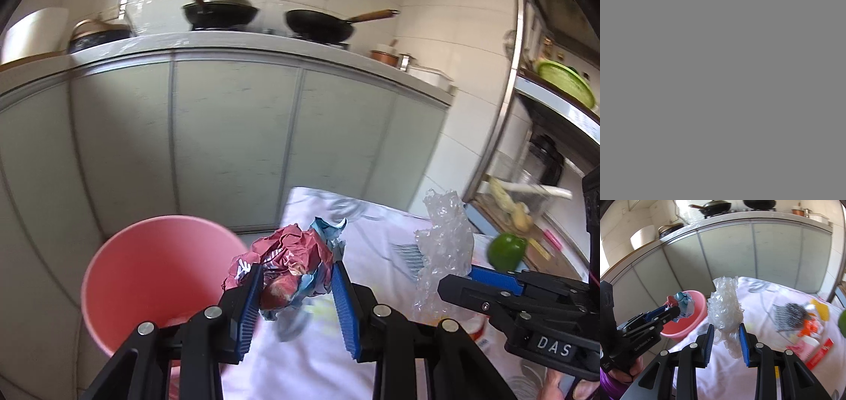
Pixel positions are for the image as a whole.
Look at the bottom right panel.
In terms of distance to the camera, which is greater: the grey-black packet near 790,317 or the spot at pixel 657,329? The grey-black packet near 790,317.
In terms of distance to the camera, which is greater: the wrapper near 682,304 or the spot at pixel 733,337? The wrapper near 682,304.
In terms of distance to the camera, which is greater: the spot at pixel 762,233 or the cloth-covered table near 731,378? The spot at pixel 762,233.
In terms of distance to the camera, which is greater: the spot at pixel 783,332 or the spot at pixel 667,233? The spot at pixel 667,233.
In terms of distance to the camera, which is greater: the spot at pixel 672,356 or the spot at pixel 734,355? The spot at pixel 734,355.
What's the straight distance from the spot at pixel 733,337 over to the wrapper near 682,304? No need to be exact. About 11cm.
